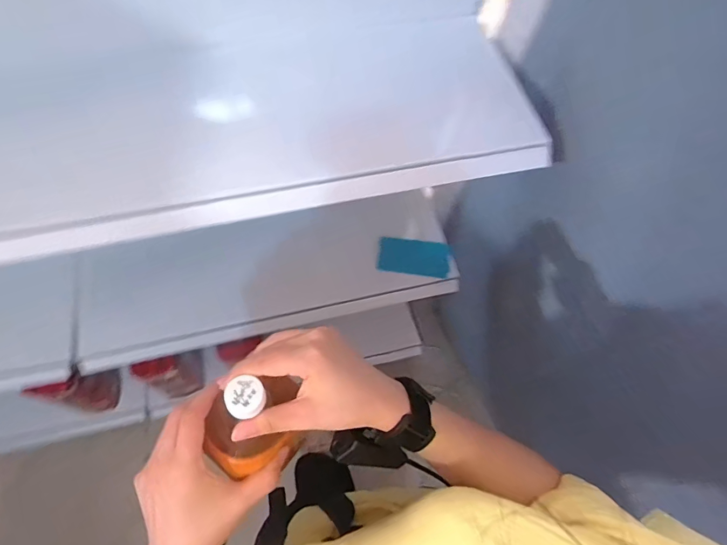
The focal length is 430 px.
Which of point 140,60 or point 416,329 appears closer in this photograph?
point 140,60

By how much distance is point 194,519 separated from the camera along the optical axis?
0.322 metres

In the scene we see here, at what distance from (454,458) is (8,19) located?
39.90 inches

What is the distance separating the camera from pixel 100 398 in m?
1.219

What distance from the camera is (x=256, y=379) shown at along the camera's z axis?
12.86 inches

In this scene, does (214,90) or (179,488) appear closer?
(179,488)

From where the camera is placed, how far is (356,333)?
1.451 metres

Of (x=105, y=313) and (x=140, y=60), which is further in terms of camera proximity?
(x=105, y=313)

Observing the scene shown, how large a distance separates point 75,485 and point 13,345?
660mm

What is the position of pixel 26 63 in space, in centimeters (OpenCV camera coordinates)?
(-65.0, -40.3, 77.3)

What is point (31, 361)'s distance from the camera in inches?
37.63

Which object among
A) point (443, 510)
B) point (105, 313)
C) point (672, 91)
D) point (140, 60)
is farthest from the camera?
point (105, 313)

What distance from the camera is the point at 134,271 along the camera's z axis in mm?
937

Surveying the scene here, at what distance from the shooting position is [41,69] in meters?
0.788

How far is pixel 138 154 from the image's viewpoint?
0.934 meters

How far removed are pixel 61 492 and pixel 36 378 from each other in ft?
1.874

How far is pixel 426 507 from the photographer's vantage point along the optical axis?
33.3 centimetres

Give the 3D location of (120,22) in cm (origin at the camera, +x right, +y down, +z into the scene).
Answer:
(-47.5, -48.9, 79.3)

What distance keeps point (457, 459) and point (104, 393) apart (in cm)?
121.0

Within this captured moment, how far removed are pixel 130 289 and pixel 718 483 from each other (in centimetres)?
112.3

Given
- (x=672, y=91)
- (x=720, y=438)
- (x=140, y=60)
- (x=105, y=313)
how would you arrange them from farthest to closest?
(x=105, y=313), (x=140, y=60), (x=720, y=438), (x=672, y=91)

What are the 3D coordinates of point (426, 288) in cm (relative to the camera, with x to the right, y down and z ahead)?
(15.3, 3.9, 106.0)

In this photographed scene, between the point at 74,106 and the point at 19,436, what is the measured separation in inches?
41.08
